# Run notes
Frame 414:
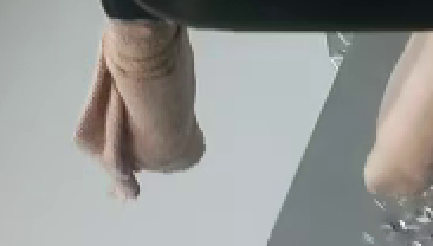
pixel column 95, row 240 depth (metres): 1.28
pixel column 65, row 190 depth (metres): 1.33
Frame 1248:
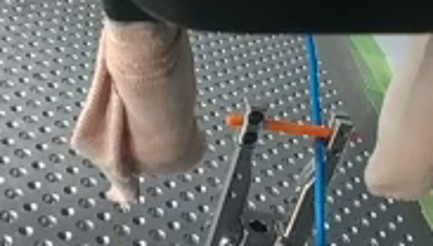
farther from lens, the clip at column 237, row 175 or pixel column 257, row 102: pixel column 257, row 102
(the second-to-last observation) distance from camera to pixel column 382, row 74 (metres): 0.42
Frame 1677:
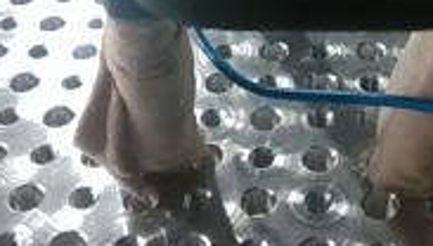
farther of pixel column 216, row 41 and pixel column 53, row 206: pixel column 216, row 41
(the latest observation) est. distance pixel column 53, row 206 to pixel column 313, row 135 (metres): 0.07
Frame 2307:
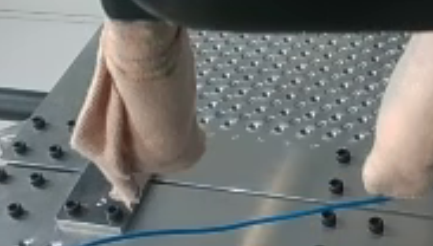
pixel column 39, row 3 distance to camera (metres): 1.99
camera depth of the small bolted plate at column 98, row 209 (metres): 0.49
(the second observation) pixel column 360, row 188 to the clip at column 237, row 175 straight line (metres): 0.31
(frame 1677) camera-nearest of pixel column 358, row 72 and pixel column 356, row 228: pixel column 356, row 228
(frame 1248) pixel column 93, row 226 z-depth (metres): 0.40
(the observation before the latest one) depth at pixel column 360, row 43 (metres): 0.21
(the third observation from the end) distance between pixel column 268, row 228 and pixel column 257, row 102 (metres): 0.36
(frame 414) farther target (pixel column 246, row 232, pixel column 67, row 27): pixel column 67, row 27
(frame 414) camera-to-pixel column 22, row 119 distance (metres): 1.44
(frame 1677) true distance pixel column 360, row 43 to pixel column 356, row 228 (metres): 0.07
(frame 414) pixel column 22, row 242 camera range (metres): 1.30
